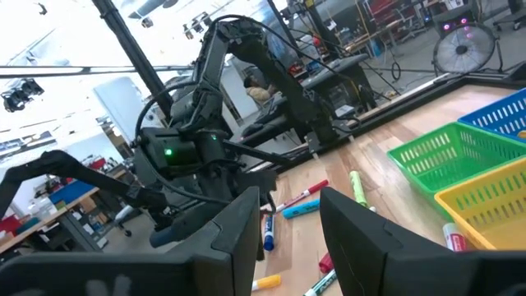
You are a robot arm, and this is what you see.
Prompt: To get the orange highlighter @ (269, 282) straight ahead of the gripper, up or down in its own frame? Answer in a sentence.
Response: In gripper coordinates, pointing straight at the orange highlighter @ (269, 282) requires the gripper to move down.

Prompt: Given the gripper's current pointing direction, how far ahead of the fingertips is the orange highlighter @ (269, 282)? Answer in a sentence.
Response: The remaining forward travel before the fingers are even with the orange highlighter @ (269, 282) is 192 millimeters.

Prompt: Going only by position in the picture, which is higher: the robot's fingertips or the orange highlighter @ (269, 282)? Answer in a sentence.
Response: In the picture, the robot's fingertips appear higher than the orange highlighter @ (269, 282).

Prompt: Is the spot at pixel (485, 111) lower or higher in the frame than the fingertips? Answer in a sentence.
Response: The spot at pixel (485, 111) is higher in the frame.

